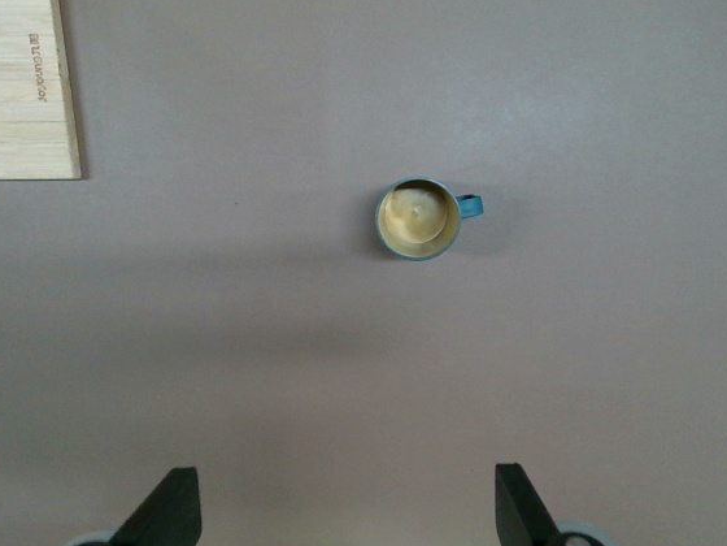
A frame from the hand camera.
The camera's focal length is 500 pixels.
- The cup: more than 130 cm from the lens or not?
- No.
